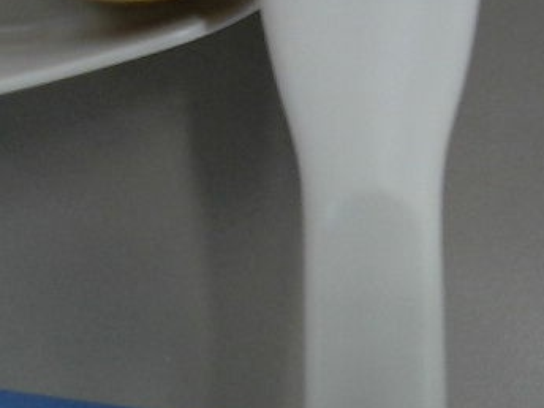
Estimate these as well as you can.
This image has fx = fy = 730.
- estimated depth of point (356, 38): 11.3 centimetres.
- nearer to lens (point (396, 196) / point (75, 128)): Point (396, 196).
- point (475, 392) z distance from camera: 22.9 centimetres.
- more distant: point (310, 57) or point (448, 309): Point (448, 309).
